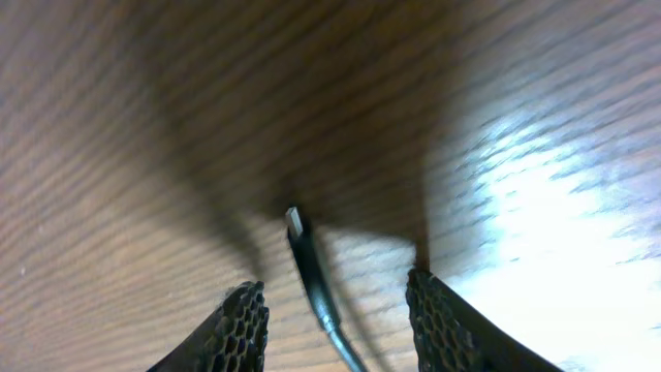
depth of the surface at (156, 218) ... 9.7 cm.
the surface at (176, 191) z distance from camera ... 9.0 cm.
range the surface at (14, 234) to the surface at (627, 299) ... 18.4 cm.
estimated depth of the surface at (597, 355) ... 9.9 cm.
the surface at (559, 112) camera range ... 6.4 cm.
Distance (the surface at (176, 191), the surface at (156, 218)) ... 1.4 cm.
